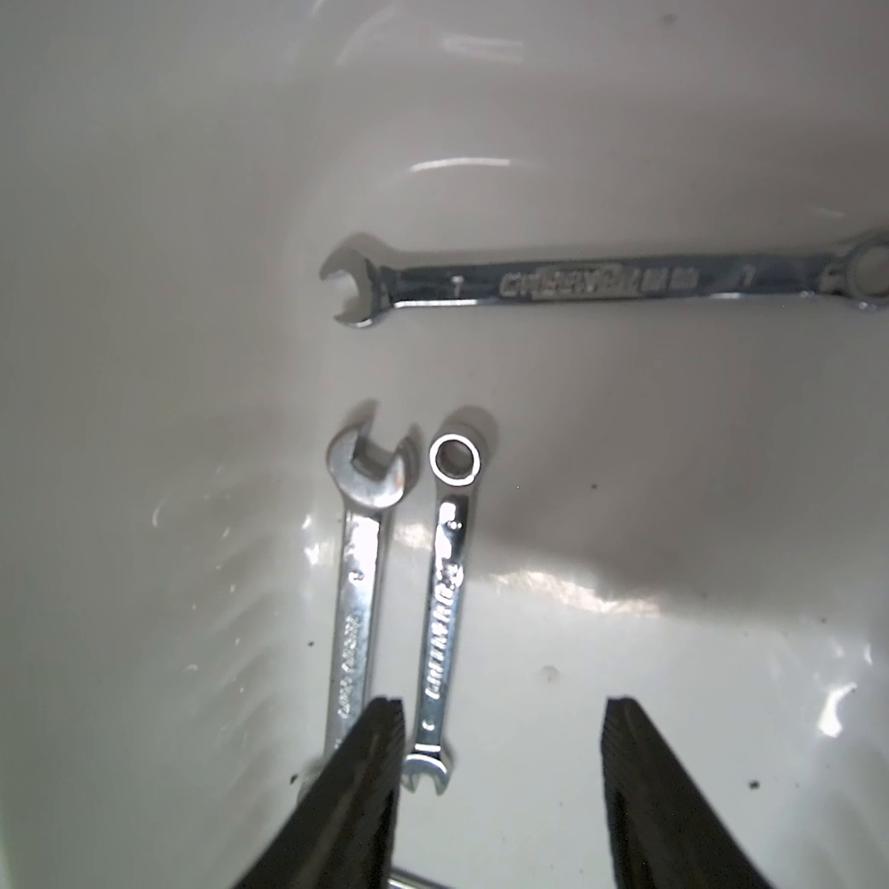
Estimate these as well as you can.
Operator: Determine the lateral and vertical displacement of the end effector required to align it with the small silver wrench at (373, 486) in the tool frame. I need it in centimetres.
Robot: left 2.8 centimeters and up 2.7 centimeters
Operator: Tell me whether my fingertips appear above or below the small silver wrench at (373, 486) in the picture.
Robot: below
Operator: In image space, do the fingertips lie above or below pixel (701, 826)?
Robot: above
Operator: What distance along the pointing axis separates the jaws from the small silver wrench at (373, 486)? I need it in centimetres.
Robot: roughly 3.8 centimeters
